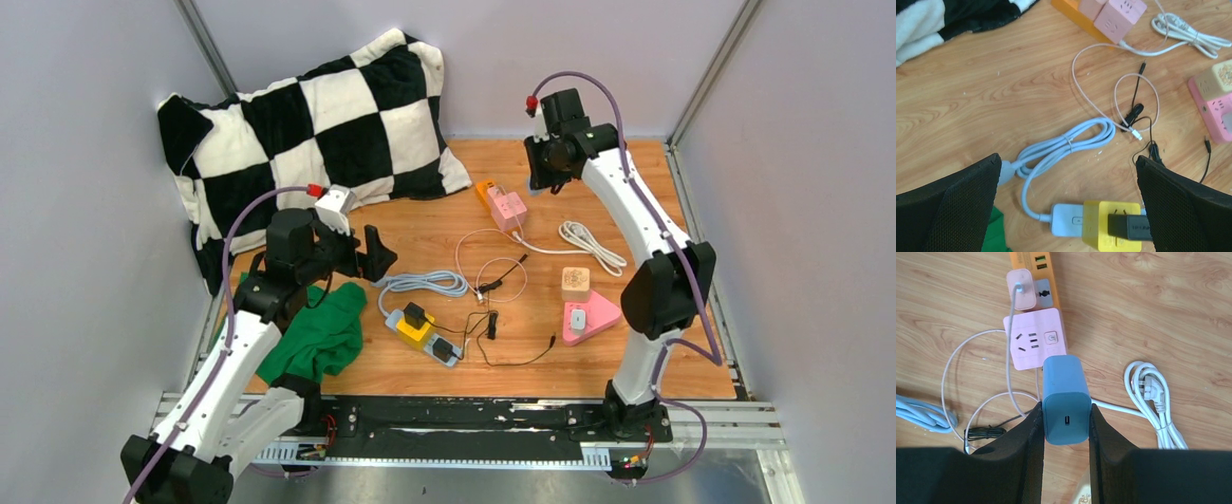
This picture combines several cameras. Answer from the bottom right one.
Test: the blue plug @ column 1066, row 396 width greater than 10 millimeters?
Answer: Yes.
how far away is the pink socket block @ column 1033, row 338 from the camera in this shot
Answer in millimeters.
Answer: 239 millimeters.
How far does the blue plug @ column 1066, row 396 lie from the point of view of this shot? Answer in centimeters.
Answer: 12.2 centimeters.
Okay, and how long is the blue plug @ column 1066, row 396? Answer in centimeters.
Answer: 5.9 centimeters.
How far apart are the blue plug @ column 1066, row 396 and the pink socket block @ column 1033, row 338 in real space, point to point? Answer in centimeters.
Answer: 13.4 centimeters.
